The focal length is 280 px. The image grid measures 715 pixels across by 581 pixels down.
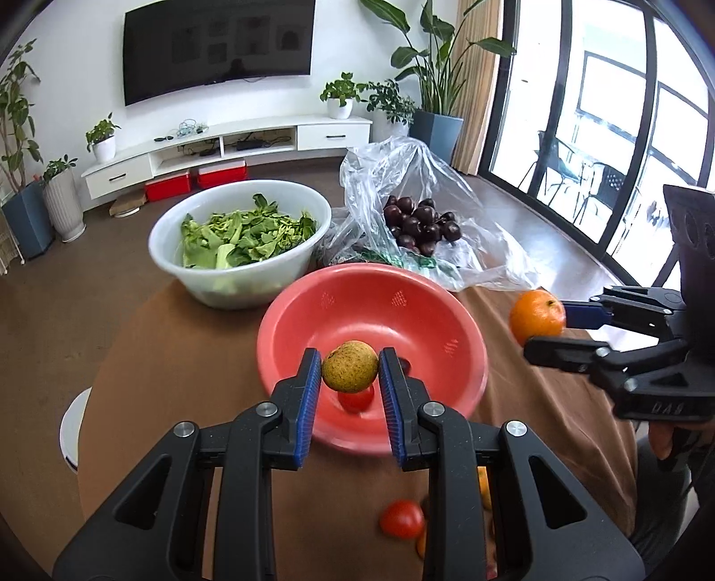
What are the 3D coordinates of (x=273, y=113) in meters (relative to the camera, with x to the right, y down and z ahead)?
(-0.659, -1.506, 1.972)

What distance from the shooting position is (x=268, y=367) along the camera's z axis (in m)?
0.206

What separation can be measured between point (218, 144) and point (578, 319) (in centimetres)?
235.8

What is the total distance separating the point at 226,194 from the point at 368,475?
1.417 feet

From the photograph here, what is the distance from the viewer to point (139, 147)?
58.71 inches

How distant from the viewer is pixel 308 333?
28.3 cm

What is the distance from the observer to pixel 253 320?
1.029ft

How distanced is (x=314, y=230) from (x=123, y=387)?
311mm

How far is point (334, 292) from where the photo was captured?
0.981 feet

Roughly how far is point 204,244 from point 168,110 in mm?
2220

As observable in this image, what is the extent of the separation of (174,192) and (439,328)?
219.4 cm

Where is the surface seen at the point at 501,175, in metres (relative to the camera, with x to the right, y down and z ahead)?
(1.519, -1.132, 2.313)

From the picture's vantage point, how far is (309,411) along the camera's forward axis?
0.267 ft

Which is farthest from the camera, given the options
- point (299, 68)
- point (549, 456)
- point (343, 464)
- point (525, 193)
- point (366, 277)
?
point (525, 193)

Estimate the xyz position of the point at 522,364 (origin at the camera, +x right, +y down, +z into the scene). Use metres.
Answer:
(0.196, 0.087, 0.261)

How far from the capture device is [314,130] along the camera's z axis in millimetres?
1797

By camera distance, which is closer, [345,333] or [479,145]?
[345,333]

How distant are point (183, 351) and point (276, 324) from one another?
0.135m

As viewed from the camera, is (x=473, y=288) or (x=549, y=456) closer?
(x=549, y=456)

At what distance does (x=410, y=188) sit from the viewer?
1.418 ft

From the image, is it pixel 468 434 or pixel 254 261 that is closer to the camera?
pixel 468 434

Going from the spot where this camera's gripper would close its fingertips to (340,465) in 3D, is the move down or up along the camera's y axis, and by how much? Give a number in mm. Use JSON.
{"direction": "down", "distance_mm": 117}

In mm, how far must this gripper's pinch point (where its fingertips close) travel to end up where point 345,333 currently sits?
176

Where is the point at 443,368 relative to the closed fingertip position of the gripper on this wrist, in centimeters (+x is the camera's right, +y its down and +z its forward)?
(8.8, 4.1, 11.2)

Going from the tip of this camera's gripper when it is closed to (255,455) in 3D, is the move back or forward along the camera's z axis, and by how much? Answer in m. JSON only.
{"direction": "back", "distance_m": 0.076}

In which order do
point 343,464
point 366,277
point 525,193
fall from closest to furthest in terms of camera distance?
point 343,464 < point 366,277 < point 525,193

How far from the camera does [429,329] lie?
0.909ft
